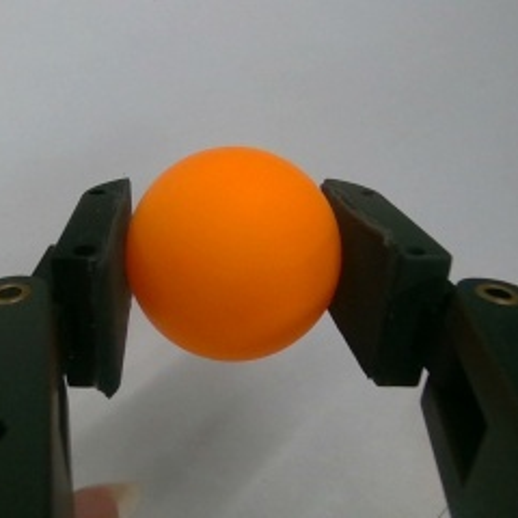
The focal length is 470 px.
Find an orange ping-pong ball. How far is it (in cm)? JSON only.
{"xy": [232, 238], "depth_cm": 9.0}
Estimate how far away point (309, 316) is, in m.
0.098
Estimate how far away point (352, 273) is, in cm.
9.6
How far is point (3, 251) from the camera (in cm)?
16.4
